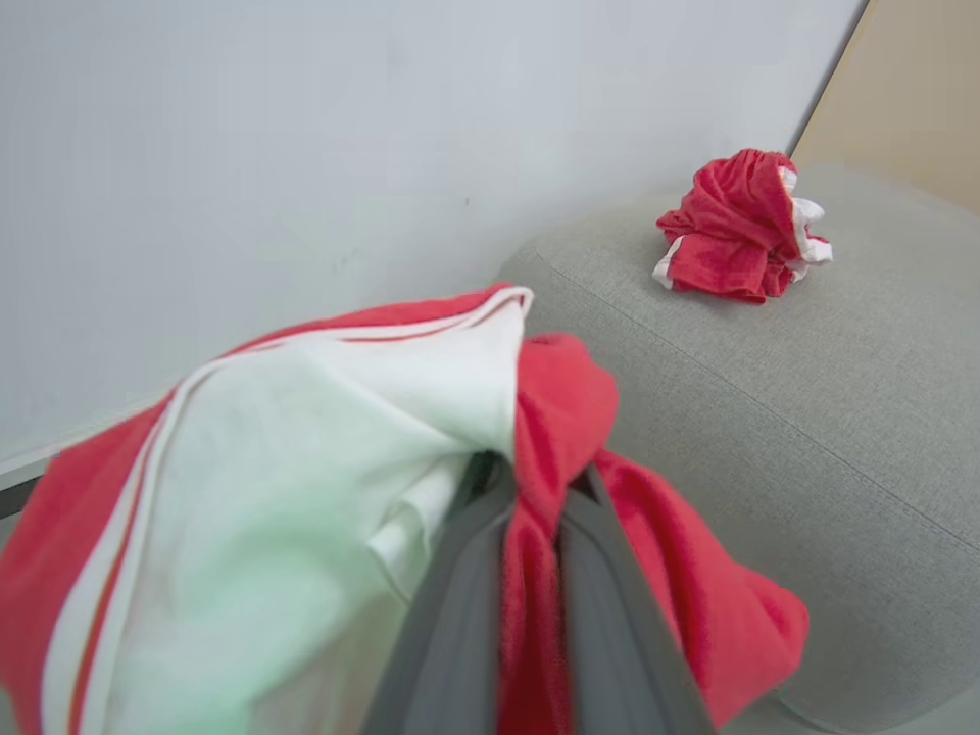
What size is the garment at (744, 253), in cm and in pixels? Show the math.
Real span: about 13.3 cm
Edges: (694, 176), (773, 296)
Apparent span = sqrt((773 - 694)^2 + (296 - 176)^2) = 144 px
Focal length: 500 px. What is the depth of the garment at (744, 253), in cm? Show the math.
Depth = focal length * real span / apparent span = 500 * 13.3 / 144 = 46.2 cm
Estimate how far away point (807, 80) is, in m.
1.327
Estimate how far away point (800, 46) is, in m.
1.179
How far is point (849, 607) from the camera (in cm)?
37.1
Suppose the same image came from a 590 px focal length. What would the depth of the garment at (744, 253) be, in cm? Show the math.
Depth = focal length * real span / apparent span = 590 * 13.3 / 144 = 54.5 cm
